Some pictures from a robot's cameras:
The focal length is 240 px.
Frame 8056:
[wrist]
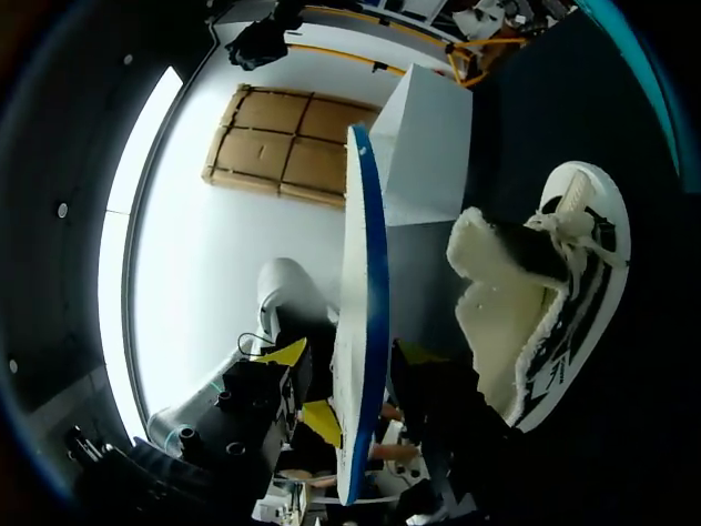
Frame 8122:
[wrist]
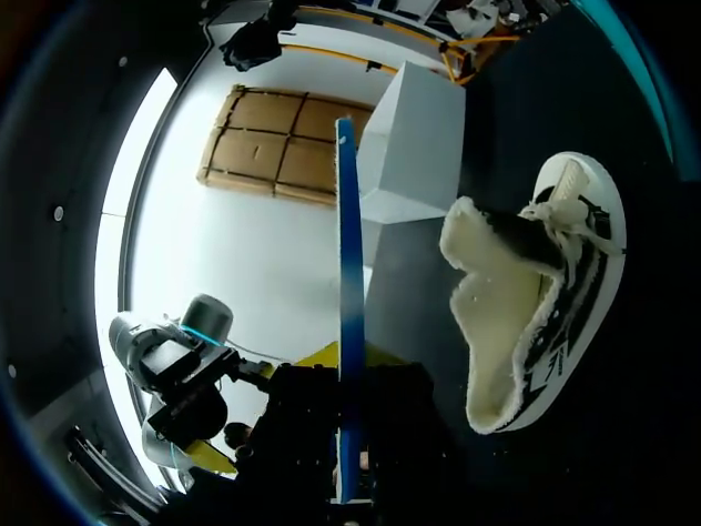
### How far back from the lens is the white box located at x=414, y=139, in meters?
0.337 metres

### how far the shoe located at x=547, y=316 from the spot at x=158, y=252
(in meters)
2.052 metres

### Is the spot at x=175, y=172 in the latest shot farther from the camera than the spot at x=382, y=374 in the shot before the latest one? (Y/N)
Y

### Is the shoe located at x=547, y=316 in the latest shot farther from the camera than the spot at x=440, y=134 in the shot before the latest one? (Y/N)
N

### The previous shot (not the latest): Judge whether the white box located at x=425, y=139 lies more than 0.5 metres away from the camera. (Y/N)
N

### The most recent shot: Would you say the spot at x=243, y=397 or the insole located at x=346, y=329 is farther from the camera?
The spot at x=243, y=397

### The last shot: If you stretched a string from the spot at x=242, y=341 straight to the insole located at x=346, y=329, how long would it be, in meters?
1.729 metres

